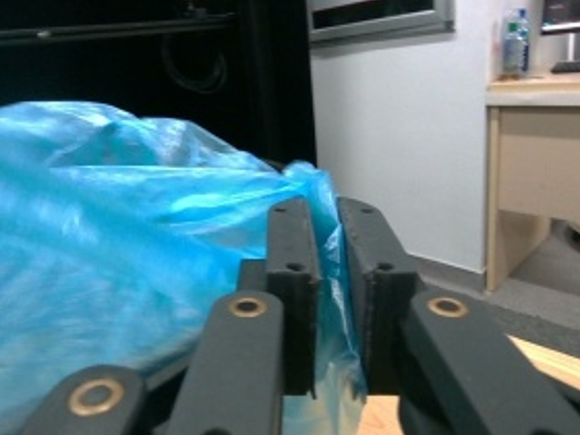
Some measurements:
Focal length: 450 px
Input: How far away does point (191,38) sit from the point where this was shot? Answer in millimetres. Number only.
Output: 1543
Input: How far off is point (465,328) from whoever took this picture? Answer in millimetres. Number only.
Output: 64
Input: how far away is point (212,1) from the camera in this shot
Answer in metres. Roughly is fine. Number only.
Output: 1.52
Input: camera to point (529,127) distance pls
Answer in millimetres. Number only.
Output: 1358
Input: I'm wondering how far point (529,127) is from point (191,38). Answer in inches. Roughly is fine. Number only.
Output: 45
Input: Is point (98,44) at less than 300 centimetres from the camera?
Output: Yep
